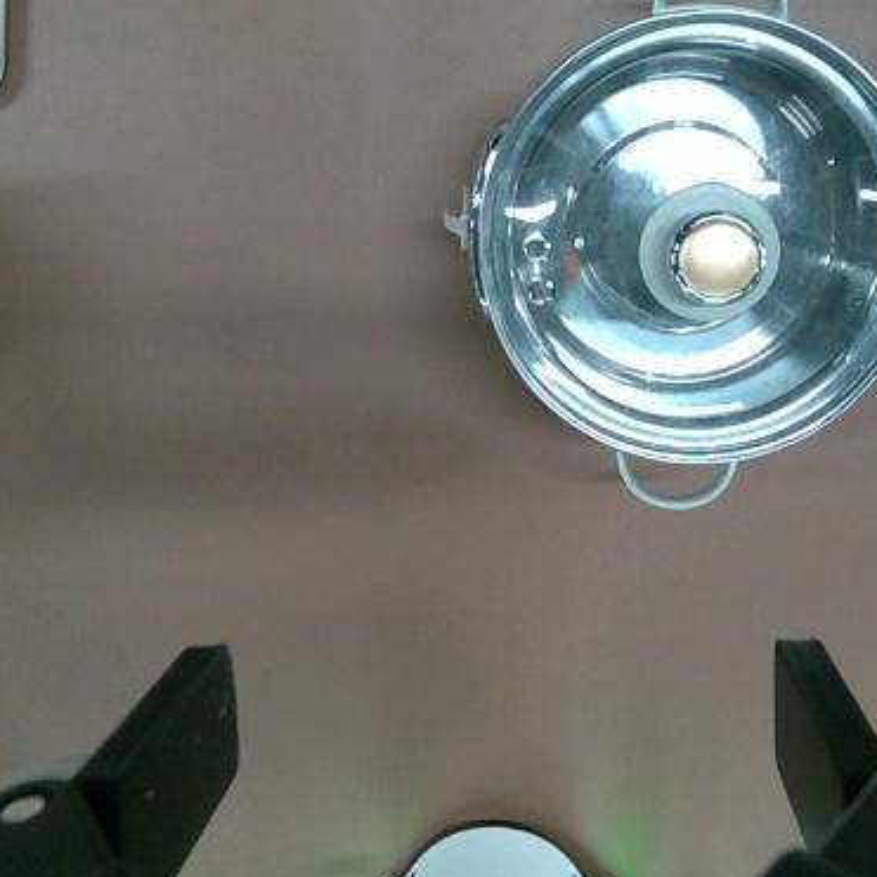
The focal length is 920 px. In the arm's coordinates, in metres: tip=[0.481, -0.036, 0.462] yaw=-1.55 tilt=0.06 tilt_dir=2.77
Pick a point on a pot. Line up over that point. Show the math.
Pot: pixel (689, 225)
Going straight down, the gripper lands at: (554, 326)
Error right in the picture ≈ 0.066 m
Error up in the picture ≈ 0.058 m
Picture right, in the arm's axes = (cos(yaw), sin(yaw)) = (cos(-1.55), sin(-1.55)) = (0.021, -1.000)
Picture up, in the arm's axes = (-sin(yaw), cos(yaw)) = (1.000, 0.021)
Move = error right * picture right + error up * picture up = 0.066 * (0.021, -1.000) + 0.058 * (1.000, 0.021) = (0.059, -0.065) m
New position = tip + move = (0.481, -0.036) + (0.059, -0.065) = (0.540, -0.101) m
Length of the move = sqrt(0.059^2 + (-0.065)^2) = 0.088 m
Lined up already (within 0.02 m)? 0.088 >= 0.02, so no
